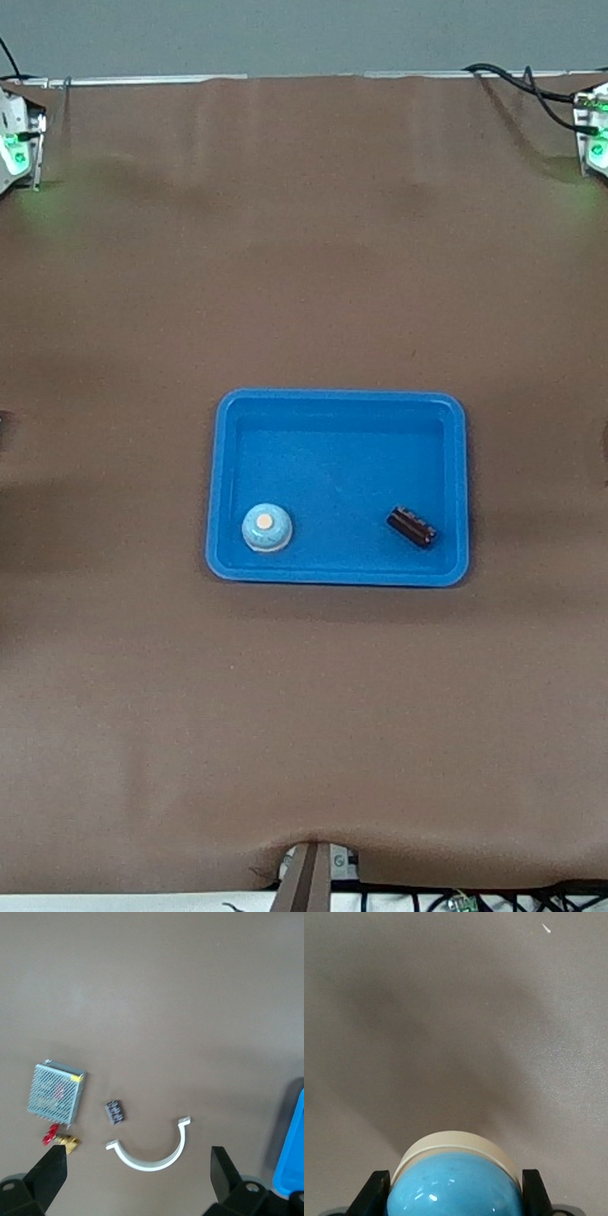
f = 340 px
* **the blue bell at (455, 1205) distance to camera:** 0.12 m.
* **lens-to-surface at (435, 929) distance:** 0.19 m.
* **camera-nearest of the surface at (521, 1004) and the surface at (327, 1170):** The surface at (521, 1004).
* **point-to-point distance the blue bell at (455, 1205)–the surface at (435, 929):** 0.15 m.
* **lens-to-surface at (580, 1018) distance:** 0.19 m.
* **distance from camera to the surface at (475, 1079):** 0.21 m.
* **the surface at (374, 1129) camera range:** 0.22 m.
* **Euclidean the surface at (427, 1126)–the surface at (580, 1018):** 0.11 m.
